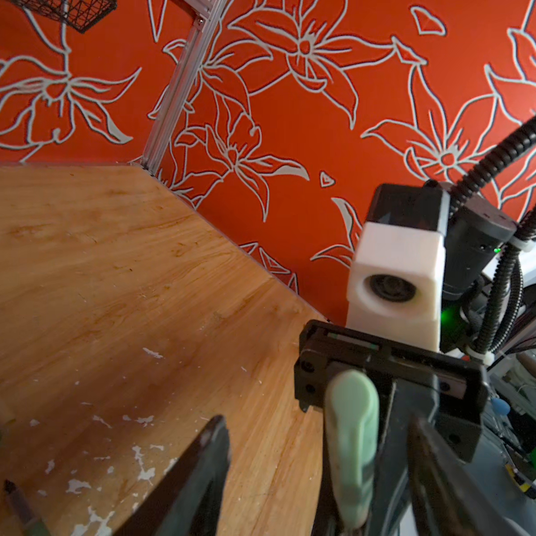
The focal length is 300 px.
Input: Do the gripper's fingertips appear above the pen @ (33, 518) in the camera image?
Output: yes
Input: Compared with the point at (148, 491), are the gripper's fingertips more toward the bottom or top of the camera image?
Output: top
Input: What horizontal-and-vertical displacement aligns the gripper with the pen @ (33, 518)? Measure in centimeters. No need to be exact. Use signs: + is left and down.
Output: (23, 20)
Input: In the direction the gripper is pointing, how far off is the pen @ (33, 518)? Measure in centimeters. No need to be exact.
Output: 7
